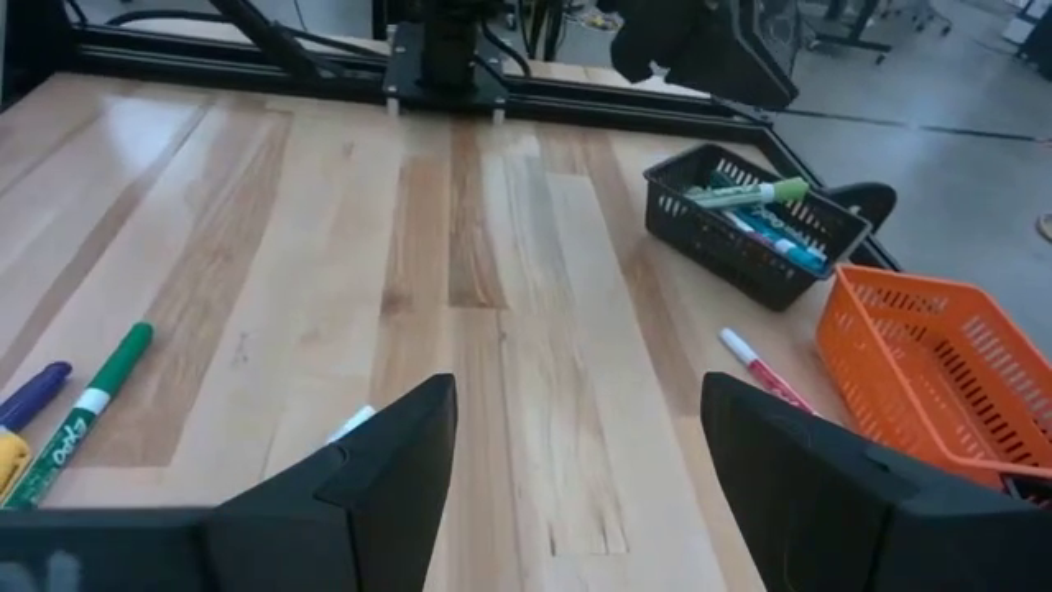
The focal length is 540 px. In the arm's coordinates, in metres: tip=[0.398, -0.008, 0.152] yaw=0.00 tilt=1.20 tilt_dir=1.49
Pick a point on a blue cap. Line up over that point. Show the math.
Blue cap: at (38, 392)
Going straight down, the gripper lands: below the picture
Error right in the picture: about -0.220 m
Error up in the picture: about 0.091 m
Picture right, in the arm's axes = (cos(yaw), sin(yaw)) = (cos(0.00), sin(0.00)) = (1.000, 0.000)
Picture up, in the arm's axes = (-sin(yaw), cos(yaw)) = (0.000, 1.000)
Move = error right * picture right + error up * picture up = -0.220 * (1.000, 0.000) + 0.091 * (0.000, 1.000) = (-0.220, 0.091) m
New position = tip + move = (0.398, -0.008) + (-0.220, 0.091) = (0.178, 0.083) m
Length of the move = sqrt((-0.220)^2 + 0.091^2) = 0.238 m
Already lined up (within 0.02 m)? 0.238 >= 0.02, so no
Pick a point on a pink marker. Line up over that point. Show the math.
Pink marker: at (743, 356)
Going straight down, the gripper lands: below the picture
Error right in the picture: about 0.168 m
Error up in the picture: about 0.170 m
Picture right, in the arm's axes = (cos(yaw), sin(yaw)) = (cos(0.00), sin(0.00)) = (1.000, 0.000)
Picture up, in the arm's axes = (-sin(yaw), cos(yaw)) = (0.000, 1.000)
Move = error right * picture right + error up * picture up = 0.168 * (1.000, 0.000) + 0.170 * (0.000, 1.000) = (0.168, 0.170) m
New position = tip + move = (0.398, -0.008) + (0.168, 0.170) = (0.566, 0.162) m
Length of the move = sqrt(0.168^2 + 0.170^2) = 0.239 m
Already lined up (within 0.02 m)? 0.239 >= 0.02, so no
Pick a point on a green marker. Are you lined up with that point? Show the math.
Green marker: at (27, 494)
Going straight down, the gripper lands: below the picture
Error right in the picture: about -0.195 m
Error up in the picture: about 0.042 m
Picture right, in the arm's axes = (cos(yaw), sin(yaw)) = (cos(0.00), sin(0.00)) = (1.000, 0.000)
Picture up, in the arm's axes = (-sin(yaw), cos(yaw)) = (0.000, 1.000)
Move = error right * picture right + error up * picture up = -0.195 * (1.000, 0.000) + 0.042 * (0.000, 1.000) = (-0.195, 0.042) m
New position = tip + move = (0.398, -0.008) + (-0.195, 0.042) = (0.203, 0.034) m
Length of the move = sqrt((-0.195)^2 + 0.042^2) = 0.199 m
Lined up (within 0.02 m)? 0.199 >= 0.02, so no
